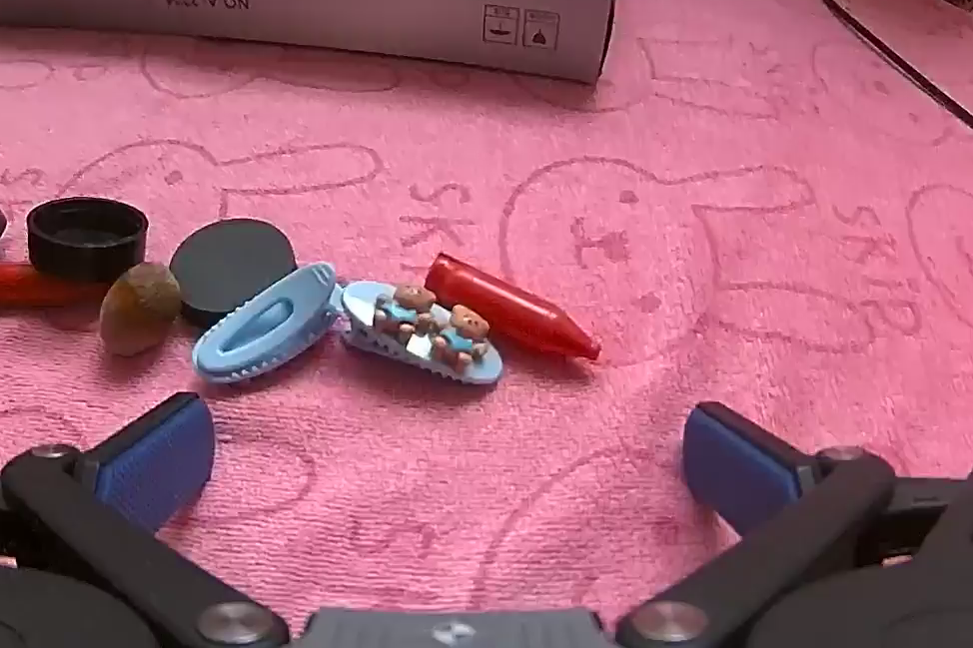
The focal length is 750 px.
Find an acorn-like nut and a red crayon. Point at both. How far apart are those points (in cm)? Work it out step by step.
Acorn-like nut: at (144, 299), depth ≈ 16.3 cm
Red crayon: at (521, 317), depth ≈ 17.1 cm
Offset across the image ≈ 8.8 cm
Depth offset = 17.1 − 16.3 = 0.8 cm
Straight-line distance = √(offset across the image² + depth offset²) = √(8.8² + 0.8²) = 8.8 cm
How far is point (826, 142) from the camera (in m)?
0.245
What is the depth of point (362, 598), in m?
0.130
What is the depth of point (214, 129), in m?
0.238
